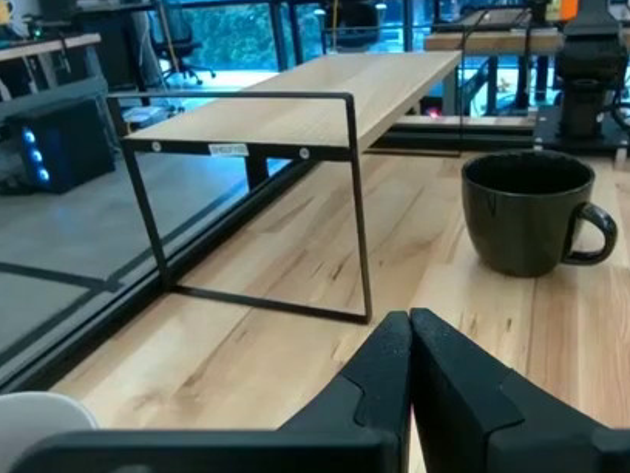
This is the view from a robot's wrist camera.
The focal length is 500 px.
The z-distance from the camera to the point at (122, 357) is 403 millimeters.
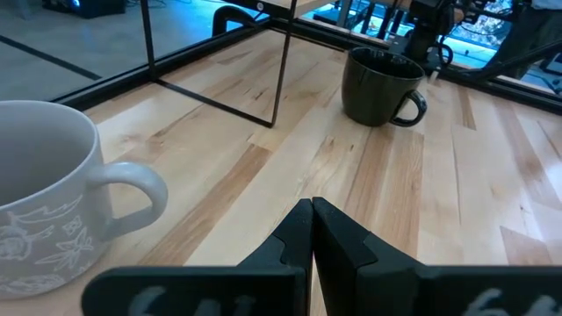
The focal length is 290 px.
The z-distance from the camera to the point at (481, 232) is 301 millimeters.
